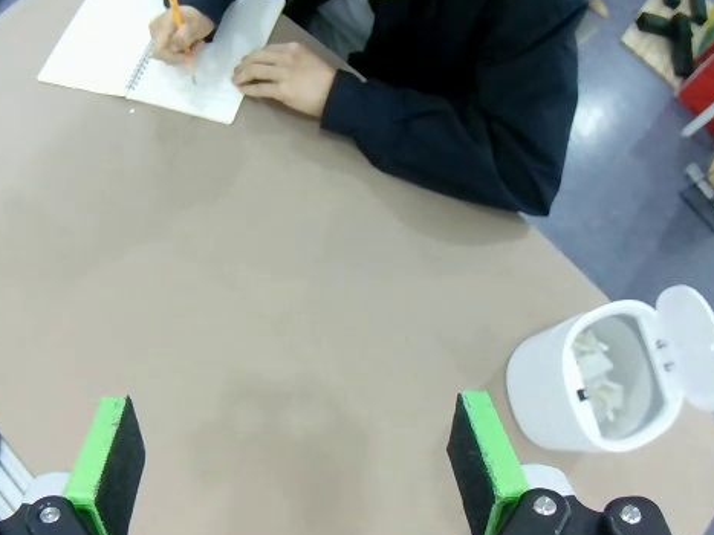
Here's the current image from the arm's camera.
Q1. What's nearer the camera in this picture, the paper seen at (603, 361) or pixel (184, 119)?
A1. The paper seen at (603, 361)

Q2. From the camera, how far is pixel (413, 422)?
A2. 22.1 in

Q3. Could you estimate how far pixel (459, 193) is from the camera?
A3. 24.2 in

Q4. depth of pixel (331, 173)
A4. 24.6 in

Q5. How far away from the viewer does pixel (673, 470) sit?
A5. 22.8 in

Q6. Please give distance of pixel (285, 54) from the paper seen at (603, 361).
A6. 19.0 in

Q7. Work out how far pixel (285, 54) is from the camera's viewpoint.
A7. 23.5 in

